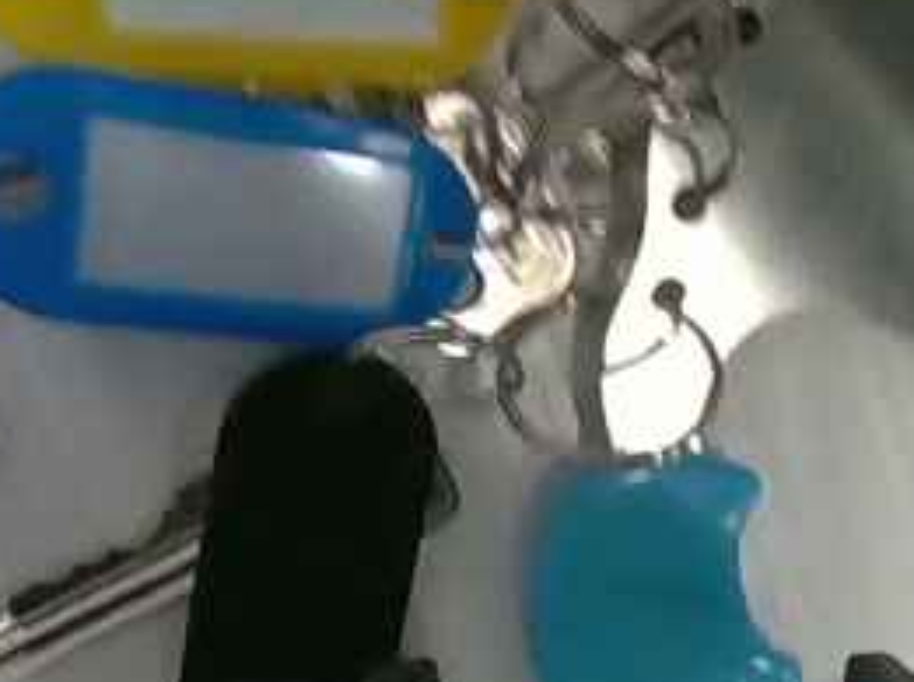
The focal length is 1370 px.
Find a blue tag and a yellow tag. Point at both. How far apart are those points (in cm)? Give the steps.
Blue tag: pixel (99, 197), depth: about 12.1 cm
Yellow tag: pixel (397, 22), depth: about 13.1 cm
Gap in the image plane: about 3.1 cm
Depth gap = 13.1 - 12.1 = 1.0 cm
Distance = sqrt(gap in the image plane^2 + depth gap^2) = sqrt(3.1^2 + 1.0^2) = 3.3 cm
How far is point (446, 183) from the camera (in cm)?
13.4
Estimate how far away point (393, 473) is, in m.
0.14
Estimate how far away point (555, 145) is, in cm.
14.1
